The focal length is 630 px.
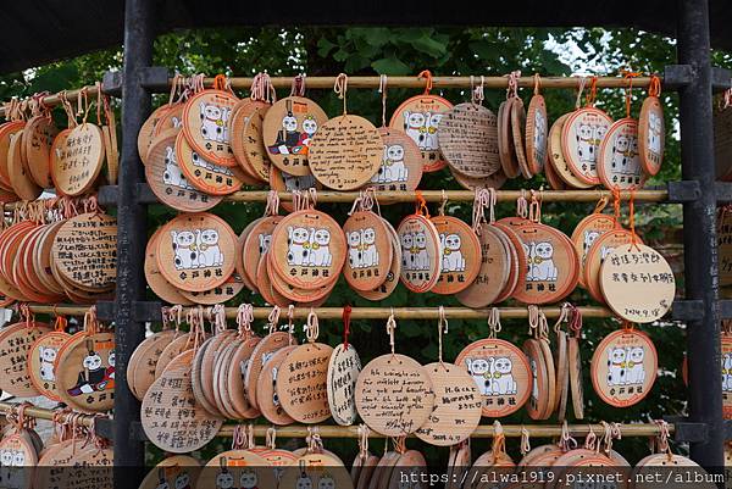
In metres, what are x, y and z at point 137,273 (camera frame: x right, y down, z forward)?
(-0.76, 0.10, 2.09)

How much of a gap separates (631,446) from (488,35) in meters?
2.32

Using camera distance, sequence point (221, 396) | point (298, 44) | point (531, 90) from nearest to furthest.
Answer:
point (221, 396), point (531, 90), point (298, 44)

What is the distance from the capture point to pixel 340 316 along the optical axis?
2.06m

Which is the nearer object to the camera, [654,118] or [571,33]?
[654,118]

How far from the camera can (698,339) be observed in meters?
2.05

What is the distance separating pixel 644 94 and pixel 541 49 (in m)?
2.02

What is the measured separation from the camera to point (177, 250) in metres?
2.08

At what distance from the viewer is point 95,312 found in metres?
2.18

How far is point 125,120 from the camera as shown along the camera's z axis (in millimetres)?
2102

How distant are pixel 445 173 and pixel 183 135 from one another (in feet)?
5.67

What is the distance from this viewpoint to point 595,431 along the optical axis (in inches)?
80.0

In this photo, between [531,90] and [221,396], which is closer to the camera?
[221,396]

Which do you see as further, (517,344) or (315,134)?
(517,344)

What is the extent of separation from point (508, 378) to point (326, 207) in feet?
5.25

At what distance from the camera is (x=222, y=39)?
12.4ft

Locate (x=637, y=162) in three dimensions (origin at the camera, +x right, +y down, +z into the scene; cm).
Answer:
(92, -28, 214)

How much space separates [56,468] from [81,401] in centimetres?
24

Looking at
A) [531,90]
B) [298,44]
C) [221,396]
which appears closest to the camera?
[221,396]

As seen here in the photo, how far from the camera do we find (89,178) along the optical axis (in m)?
2.23

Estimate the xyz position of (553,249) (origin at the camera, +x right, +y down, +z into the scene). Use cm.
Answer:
(62, 2, 209)

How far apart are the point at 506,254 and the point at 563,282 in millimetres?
216

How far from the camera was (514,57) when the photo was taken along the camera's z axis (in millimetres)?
3186
